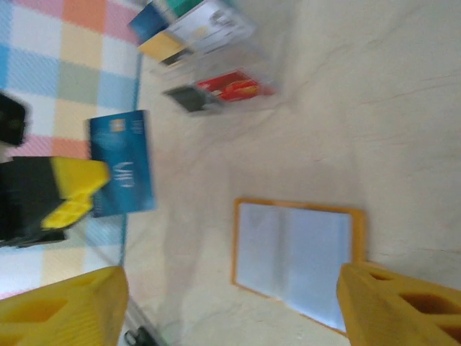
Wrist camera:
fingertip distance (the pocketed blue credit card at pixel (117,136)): 0.182 meters
